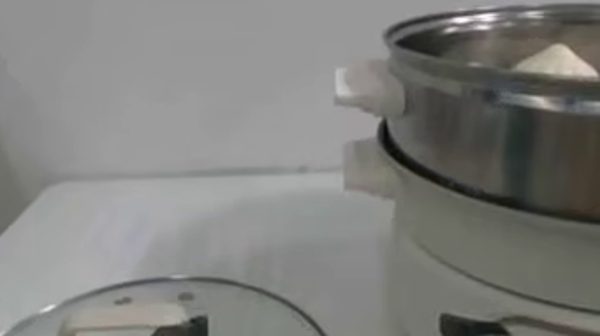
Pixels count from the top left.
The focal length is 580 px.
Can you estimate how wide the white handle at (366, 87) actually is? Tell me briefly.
The white handle at (366, 87) measures 4.5 cm across.
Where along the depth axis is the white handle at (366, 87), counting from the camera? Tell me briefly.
Measured from the camera, the white handle at (366, 87) is 37.4 cm away.
